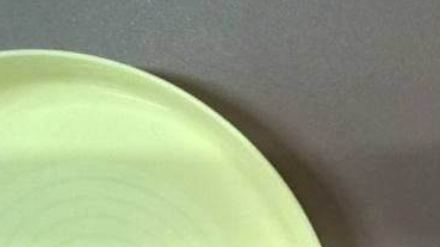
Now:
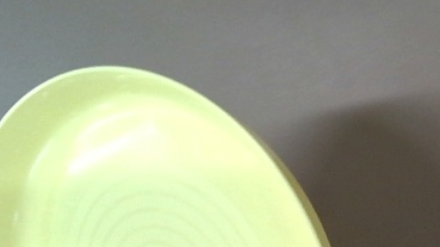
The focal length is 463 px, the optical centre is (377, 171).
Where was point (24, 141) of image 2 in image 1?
out of view
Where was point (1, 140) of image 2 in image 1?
out of view
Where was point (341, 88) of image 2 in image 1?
out of view
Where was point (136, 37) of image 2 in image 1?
out of view
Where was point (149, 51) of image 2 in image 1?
out of view
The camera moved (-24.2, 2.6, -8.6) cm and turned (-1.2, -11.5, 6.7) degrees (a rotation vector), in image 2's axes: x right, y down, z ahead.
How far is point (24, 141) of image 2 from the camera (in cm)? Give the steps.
Match in image 1: out of view, so can't triangulate
Depth ≈ 18.4 cm
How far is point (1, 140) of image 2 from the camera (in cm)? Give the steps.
Match in image 1: out of view, so can't triangulate
Depth ≈ 17.6 cm
